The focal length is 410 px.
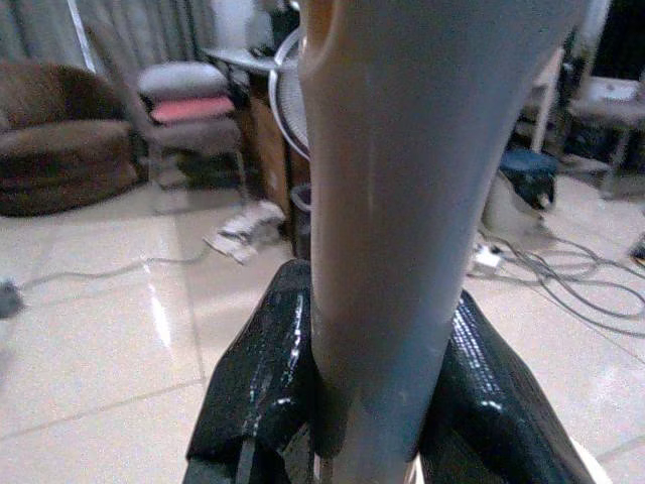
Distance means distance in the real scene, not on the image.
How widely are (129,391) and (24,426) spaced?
21.1 cm

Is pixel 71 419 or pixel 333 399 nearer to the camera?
pixel 333 399

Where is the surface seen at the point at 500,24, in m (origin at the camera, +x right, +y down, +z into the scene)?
(0.019, -0.024, 0.044)

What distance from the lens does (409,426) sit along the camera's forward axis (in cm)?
6.3

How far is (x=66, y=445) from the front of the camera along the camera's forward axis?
0.852 m

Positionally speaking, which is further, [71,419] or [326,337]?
[71,419]

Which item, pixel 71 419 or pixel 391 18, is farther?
pixel 71 419

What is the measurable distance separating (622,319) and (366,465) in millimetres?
1343

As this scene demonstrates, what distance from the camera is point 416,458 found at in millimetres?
78

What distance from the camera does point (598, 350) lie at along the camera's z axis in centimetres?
103.0

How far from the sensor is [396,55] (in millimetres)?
48

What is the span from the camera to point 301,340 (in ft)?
0.205

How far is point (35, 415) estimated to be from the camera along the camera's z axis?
91.0 centimetres

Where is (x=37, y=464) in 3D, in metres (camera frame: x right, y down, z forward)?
(-0.576, 0.445, 0.820)

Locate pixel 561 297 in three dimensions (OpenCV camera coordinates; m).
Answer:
(0.698, 0.166, 1.209)

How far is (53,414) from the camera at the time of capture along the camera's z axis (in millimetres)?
912

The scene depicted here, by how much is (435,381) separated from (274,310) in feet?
0.091

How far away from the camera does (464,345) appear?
67 millimetres
